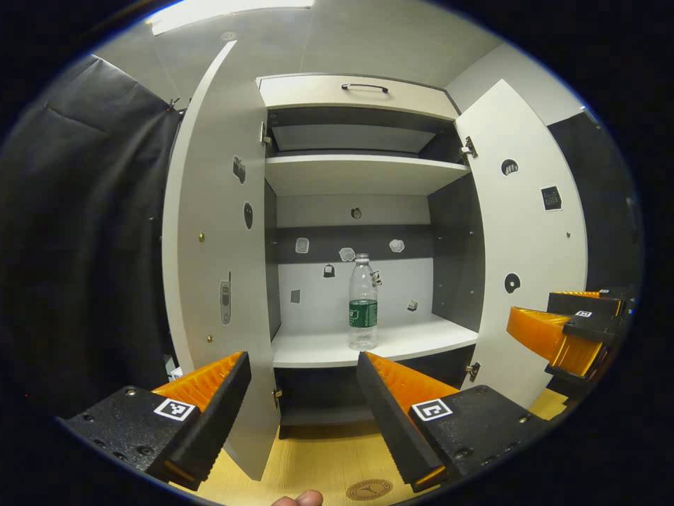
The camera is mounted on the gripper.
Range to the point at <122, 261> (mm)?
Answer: Around 425 millimetres
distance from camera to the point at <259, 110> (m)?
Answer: Around 0.325 metres
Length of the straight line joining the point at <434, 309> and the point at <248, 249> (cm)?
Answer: Around 62.7 centimetres
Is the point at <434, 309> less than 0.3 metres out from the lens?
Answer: Nope
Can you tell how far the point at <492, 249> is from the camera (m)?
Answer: Around 0.390 metres
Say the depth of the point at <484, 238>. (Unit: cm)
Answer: Around 41.6 centimetres
